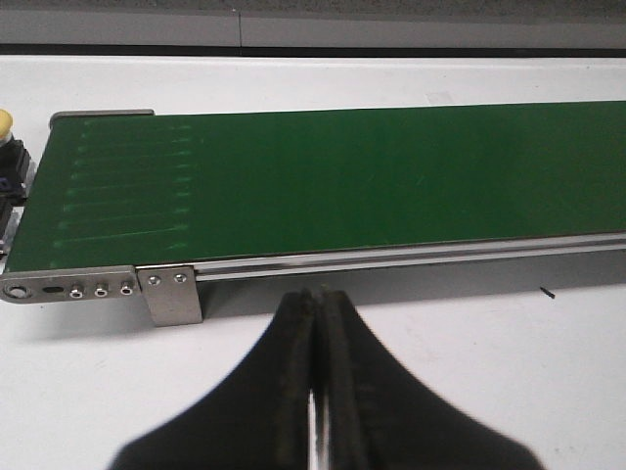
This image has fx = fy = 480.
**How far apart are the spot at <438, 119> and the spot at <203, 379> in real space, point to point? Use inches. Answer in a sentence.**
A straight line from the spot at <438, 119> to the spot at <203, 379> would be 11.0 inches long.

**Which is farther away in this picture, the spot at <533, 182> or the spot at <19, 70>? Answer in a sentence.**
Between the spot at <533, 182> and the spot at <19, 70>, the more distant from the lens is the spot at <19, 70>.

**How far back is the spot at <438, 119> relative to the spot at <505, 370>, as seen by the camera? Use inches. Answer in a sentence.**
The spot at <438, 119> sits deeper in the scene than the spot at <505, 370>, by 2.9 inches.

